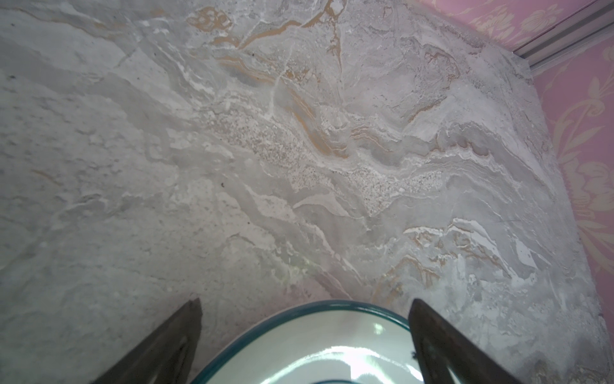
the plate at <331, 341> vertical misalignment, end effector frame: 1 inch down
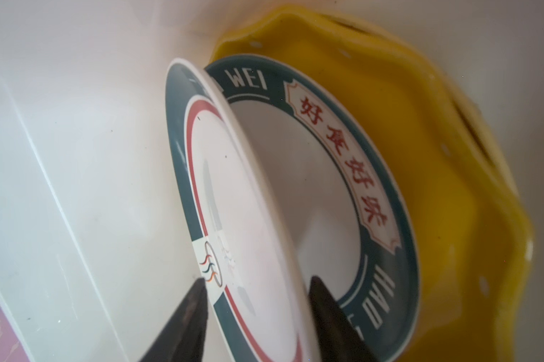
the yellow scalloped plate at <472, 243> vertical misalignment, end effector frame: 1 inch up
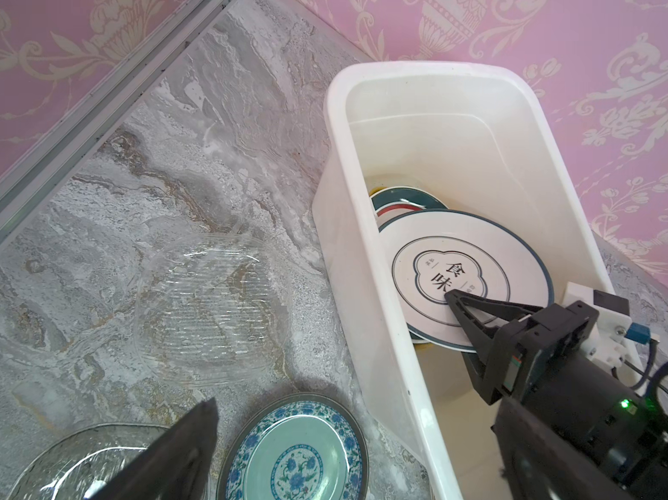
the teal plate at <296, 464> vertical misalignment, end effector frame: 9 inches down
